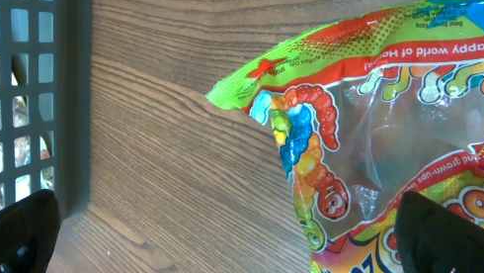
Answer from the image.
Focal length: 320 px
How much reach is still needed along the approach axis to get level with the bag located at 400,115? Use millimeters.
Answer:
The bag located at 400,115 is 39 mm ahead.
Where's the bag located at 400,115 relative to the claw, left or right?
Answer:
Right for the bag located at 400,115.
